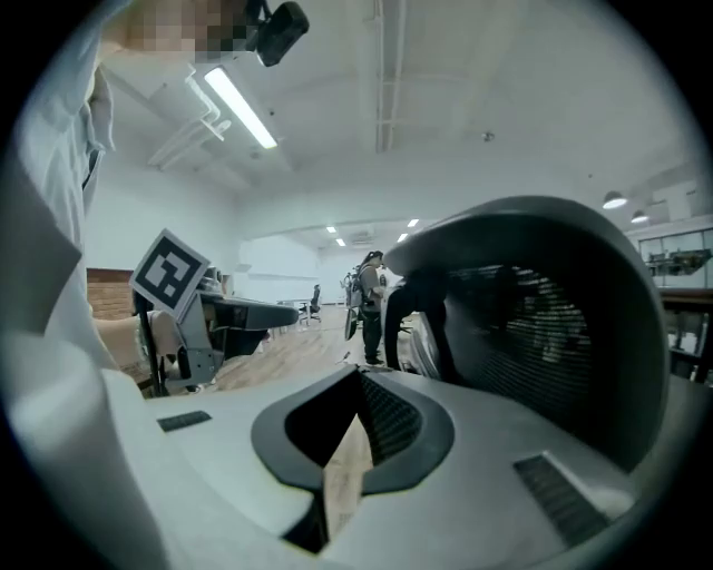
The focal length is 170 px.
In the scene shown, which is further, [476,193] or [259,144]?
[476,193]

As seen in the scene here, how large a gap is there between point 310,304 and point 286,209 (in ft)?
8.387

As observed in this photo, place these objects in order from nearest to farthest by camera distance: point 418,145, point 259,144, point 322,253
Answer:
point 259,144, point 418,145, point 322,253

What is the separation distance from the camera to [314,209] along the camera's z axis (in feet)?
8.627

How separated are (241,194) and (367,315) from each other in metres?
3.272

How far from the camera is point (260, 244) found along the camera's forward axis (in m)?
3.296

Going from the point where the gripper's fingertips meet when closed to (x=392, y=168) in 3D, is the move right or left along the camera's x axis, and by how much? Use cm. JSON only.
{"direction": "right", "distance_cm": 57.6}

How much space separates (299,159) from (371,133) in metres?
1.277

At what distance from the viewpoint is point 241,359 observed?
2.154m

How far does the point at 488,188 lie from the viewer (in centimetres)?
222.7

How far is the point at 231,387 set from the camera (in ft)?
4.633

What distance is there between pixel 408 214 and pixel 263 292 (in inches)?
129.42

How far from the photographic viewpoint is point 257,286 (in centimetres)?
323.9

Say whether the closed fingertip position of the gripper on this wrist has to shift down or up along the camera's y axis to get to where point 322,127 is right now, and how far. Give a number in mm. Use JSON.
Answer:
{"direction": "up", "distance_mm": 2206}

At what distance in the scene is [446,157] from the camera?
224.5 centimetres

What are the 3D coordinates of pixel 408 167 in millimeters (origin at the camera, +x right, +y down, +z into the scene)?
(825, -1867, 2390)

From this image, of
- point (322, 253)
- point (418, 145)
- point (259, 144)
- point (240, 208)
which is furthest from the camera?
point (322, 253)

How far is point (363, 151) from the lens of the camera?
241.1 cm

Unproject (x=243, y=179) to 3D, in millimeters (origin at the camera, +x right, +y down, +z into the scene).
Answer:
(-2041, -1814, 2390)

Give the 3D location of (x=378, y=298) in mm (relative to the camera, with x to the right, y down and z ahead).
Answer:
(239, 207, 1959)

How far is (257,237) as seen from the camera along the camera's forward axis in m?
2.814

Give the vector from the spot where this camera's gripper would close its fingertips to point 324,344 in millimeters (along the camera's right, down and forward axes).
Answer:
(-587, 1082, 2770)

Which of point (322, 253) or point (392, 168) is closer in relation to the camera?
point (392, 168)

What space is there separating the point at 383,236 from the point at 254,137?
382.8 cm

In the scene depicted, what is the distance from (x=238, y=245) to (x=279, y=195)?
1182mm

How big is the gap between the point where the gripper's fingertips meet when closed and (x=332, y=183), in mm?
3004
